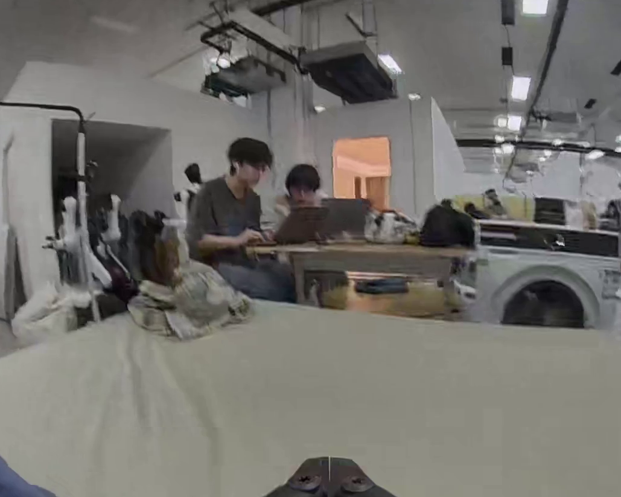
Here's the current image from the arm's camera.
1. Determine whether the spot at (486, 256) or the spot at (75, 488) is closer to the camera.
spot at (75, 488)
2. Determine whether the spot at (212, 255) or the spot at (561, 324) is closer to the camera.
spot at (561, 324)
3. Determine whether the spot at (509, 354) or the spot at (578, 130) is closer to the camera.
spot at (509, 354)
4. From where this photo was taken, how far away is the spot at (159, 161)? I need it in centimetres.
494.1
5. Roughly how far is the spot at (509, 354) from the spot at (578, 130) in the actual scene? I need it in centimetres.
839.5
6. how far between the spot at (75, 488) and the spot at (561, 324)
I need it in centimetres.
149.0
